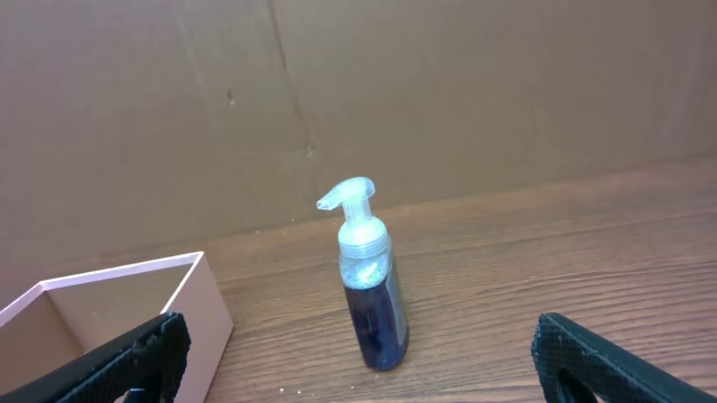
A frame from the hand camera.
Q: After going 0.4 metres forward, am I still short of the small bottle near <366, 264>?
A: no
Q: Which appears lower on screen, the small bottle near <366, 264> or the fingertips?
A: the fingertips
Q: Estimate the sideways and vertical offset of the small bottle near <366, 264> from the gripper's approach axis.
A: 0.008 metres right, 0.096 metres down
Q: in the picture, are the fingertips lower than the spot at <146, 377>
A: no
